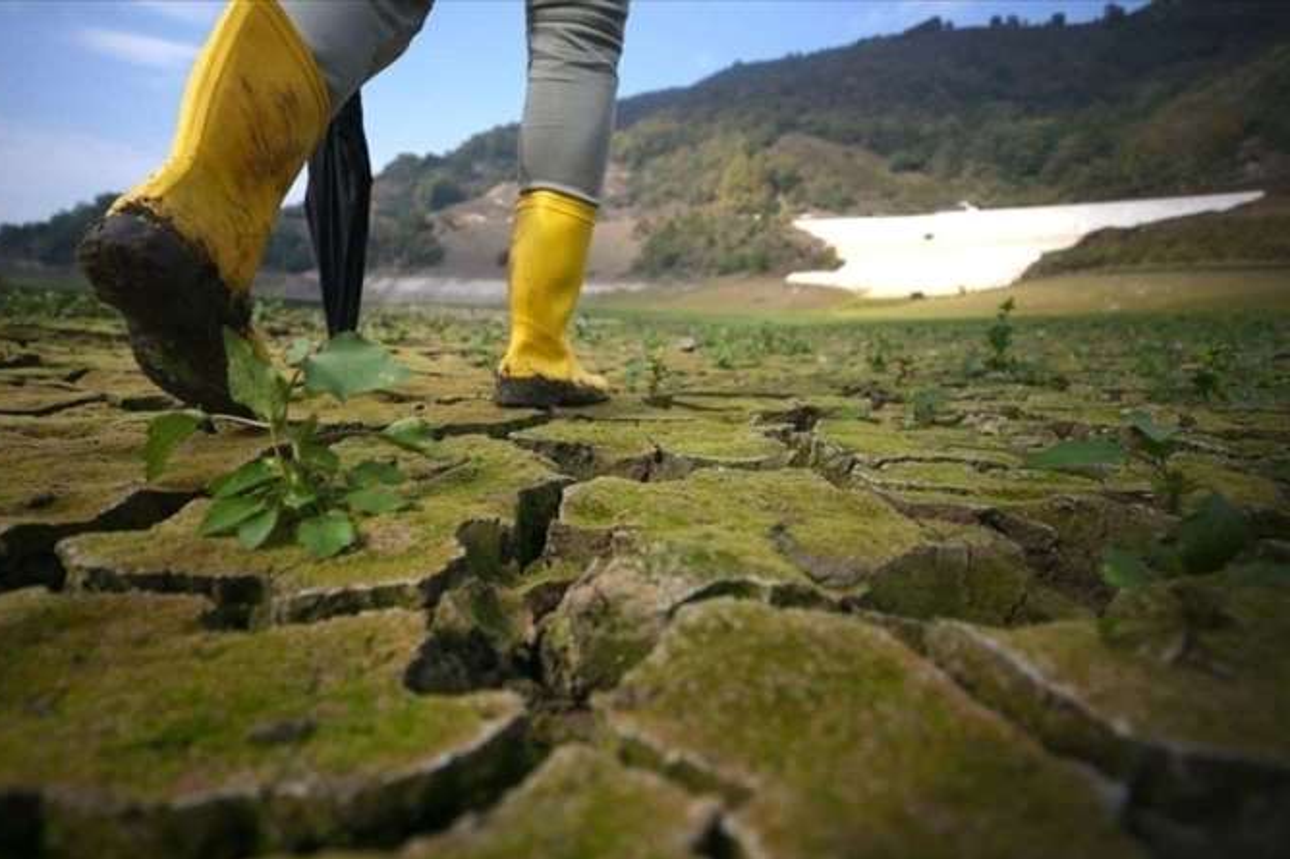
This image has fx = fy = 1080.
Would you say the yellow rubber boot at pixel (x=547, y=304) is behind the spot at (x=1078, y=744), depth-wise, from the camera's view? Yes.
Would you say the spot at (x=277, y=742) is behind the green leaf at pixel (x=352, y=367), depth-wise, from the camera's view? No.
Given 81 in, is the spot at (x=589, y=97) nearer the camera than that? Yes.
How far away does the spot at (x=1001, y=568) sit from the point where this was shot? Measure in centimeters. Around 95 cm.
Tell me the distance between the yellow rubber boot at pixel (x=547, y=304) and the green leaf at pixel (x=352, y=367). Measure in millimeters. ~819 mm
